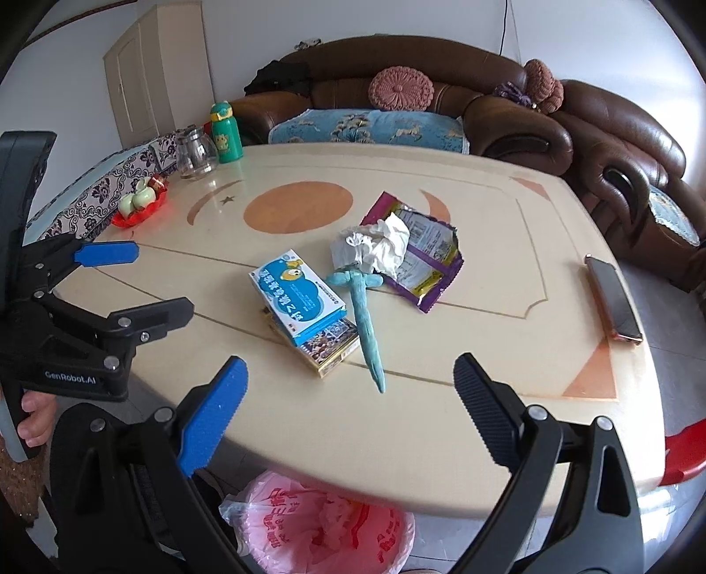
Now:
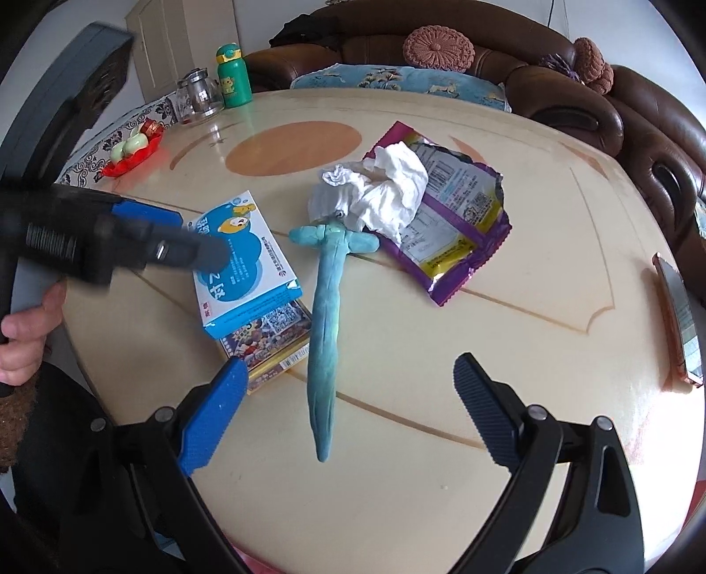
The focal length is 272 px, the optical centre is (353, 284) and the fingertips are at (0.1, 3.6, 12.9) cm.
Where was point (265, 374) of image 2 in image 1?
[332, 362]
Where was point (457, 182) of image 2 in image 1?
[428, 235]
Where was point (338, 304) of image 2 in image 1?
[370, 317]
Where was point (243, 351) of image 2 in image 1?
[318, 350]
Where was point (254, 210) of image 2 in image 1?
[303, 264]
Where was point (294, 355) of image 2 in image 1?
[348, 349]
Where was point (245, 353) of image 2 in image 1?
[320, 351]
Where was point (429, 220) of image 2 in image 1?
[412, 261]
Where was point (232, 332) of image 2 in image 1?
[307, 340]
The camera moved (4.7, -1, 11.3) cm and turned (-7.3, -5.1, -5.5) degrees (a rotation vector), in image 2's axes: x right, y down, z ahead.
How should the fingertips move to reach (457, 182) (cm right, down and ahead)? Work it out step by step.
Match in image 1: (428, 235)
Lens distortion: too large to triangulate
Estimated depth ≈ 19.0 cm
Right of the camera ≈ 8.1 cm
Down from the camera ≈ -7.9 cm
From the fingertips = (right, down, depth) - fingertips = (8.1, -7.9, 19.0) - (0.1, 3.6, 12.9) = (8.0, -11.5, 6.1) cm
Would closing now pinch that exact spot? no
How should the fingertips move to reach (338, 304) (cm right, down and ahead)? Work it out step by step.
Match in image 1: (370, 317)
Lens distortion: small
With the camera's turn undone = (370, 317) rotated by (7.3, 5.1, 5.5) degrees = (393, 285)
Disparity in x = 393 - 338 = 55 px
Pixels from centre = 393 - 353 = 40 px
Depth = (focal length × move right - pixels from centre × move ahead) / disparity = (272 × 4.7 - 40 × 11.3) / 55 = (1278.4 - 452) / 55 = 826.4 / 55 = 15.0 cm
Right of the camera = (x - centre x) × depth / focal length = (338 - 353) × 15.0 / 272 = -0.8 cm
Down from the camera = (y - centre y) × depth / focal length = (304 - 284) × 15.0 / 272 = 1.1 cm
From the fingertips = (right, down, depth) - fingertips = (-0.8, 1.1, 15.0) - (0.1, 3.6, 12.9) = (-0.9, -2.5, 2.1) cm
Would closing now pinch that exact spot? no
